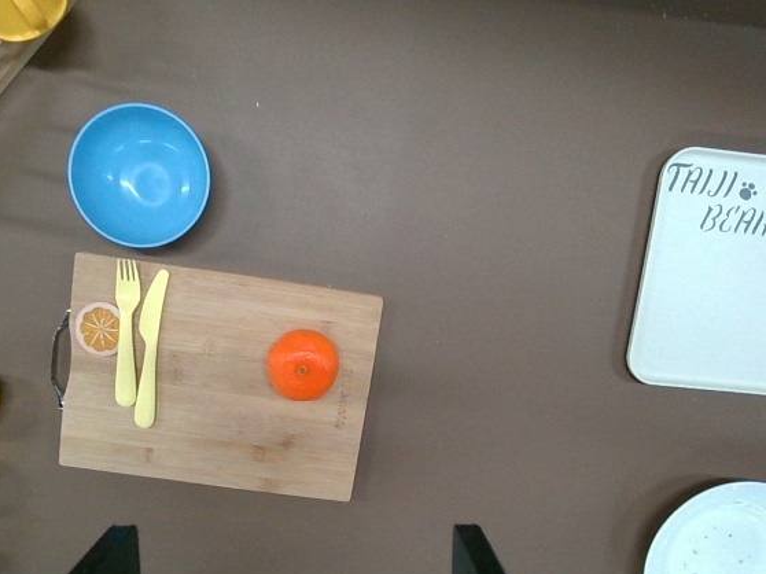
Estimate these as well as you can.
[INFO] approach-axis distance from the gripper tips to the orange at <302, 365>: 36.2cm
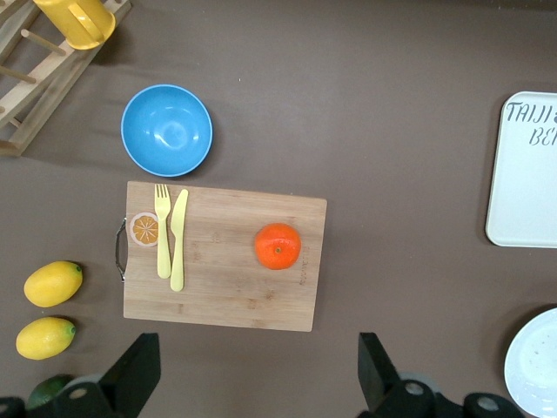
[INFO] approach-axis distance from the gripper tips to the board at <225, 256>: 40.3cm
